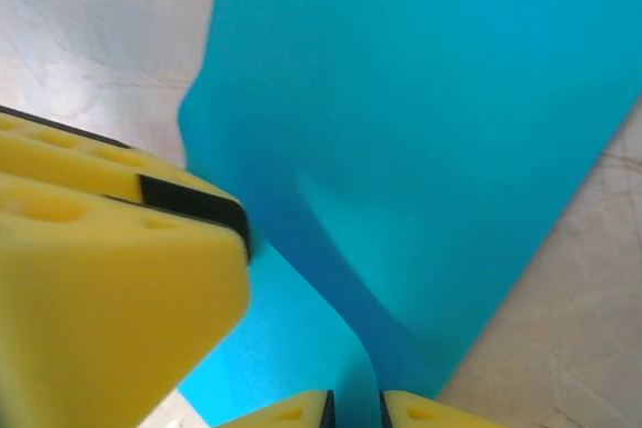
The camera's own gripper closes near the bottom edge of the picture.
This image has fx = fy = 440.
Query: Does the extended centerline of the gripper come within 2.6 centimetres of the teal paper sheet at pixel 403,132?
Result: No
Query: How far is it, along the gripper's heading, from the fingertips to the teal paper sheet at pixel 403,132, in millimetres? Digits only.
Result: 18
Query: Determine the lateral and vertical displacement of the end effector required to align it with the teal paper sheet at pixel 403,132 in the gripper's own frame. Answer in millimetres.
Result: right by 9, then up by 55
